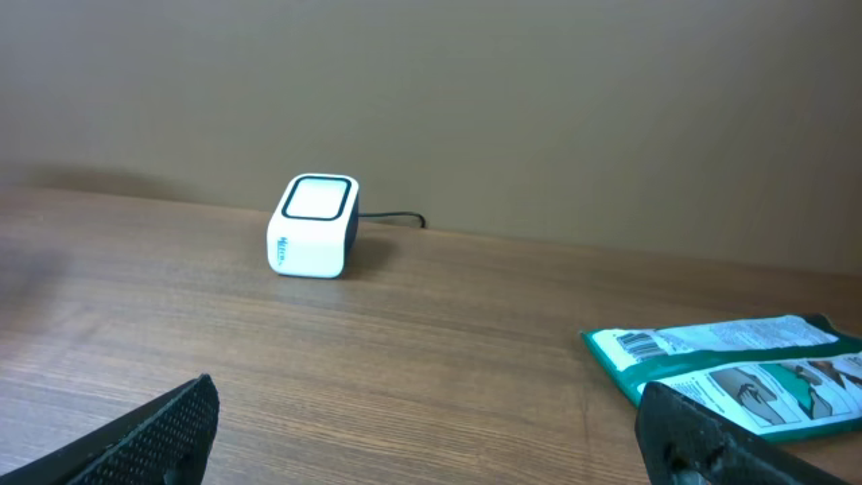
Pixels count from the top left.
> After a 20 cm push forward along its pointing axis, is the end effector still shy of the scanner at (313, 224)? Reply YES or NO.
YES
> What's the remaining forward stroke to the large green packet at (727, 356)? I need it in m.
0.232
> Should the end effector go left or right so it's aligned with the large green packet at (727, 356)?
right
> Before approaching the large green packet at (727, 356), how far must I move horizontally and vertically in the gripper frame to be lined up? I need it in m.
0.261 right; 0.177 down
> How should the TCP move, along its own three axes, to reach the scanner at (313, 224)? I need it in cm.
13.1 left; 11.6 down; 38.3 forward
